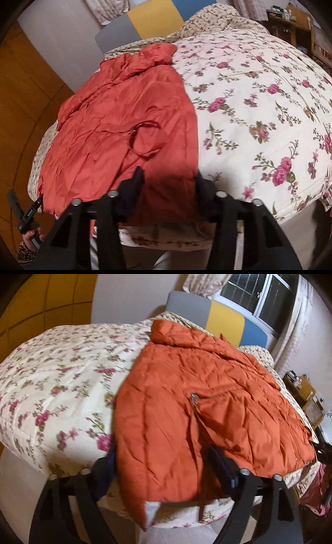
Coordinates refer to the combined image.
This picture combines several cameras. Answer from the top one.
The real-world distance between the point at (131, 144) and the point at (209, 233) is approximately 13.3 centimetres.
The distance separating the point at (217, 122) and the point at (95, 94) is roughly 32.6 centimetres.
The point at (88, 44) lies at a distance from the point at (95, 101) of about 143.8 centimetres.
